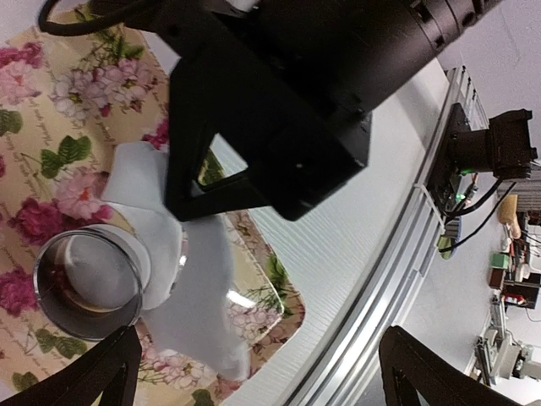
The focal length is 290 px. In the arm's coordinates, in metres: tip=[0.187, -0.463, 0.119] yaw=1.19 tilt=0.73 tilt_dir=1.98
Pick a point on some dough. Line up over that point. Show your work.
Dough: pixel (196, 292)
Spot straight below the gripper: (182, 283)
Gap right in the picture ≈ 0.009 m
Gap up in the picture ≈ -0.007 m
Picture right, in the arm's axes = (cos(yaw), sin(yaw)) = (cos(1.19), sin(1.19)) = (0.372, 0.928)
Picture up, in the arm's axes = (-sin(yaw), cos(yaw)) = (-0.928, 0.372)
Move = gap right × picture right + gap up × picture up = 0.009 × (0.372, 0.928) + (-0.007) × (-0.928, 0.372) = (0.010, 0.006) m
Target = tip + move = (0.187, -0.463) + (0.010, 0.006) = (0.197, -0.457) m
Length of the move = √(0.010² + 0.006²) = 0.012 m
Lined up before the move (within 0.02 m)? 0.012 < 0.02, so yes
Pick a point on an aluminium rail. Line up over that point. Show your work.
Aluminium rail: pixel (397, 279)
Spot straight below the gripper: (182, 283)
Gap right in the picture ≈ 0.236 m
Gap up in the picture ≈ -0.032 m
Picture right, in the arm's axes = (cos(yaw), sin(yaw)) = (cos(1.19), sin(1.19)) = (0.372, 0.928)
Picture up, in the arm's axes = (-sin(yaw), cos(yaw)) = (-0.928, 0.372)
Move = gap right × picture right + gap up × picture up = 0.236 × (0.372, 0.928) + (-0.032) × (-0.928, 0.372) = (0.117, 0.207) m
Target = tip + move = (0.187, -0.463) + (0.117, 0.207) = (0.304, -0.256) m
Length of the move = √(0.117² + 0.207²) = 0.238 m
Lined up before the move (within 0.02 m)? 0.238 ≥ 0.02, so no
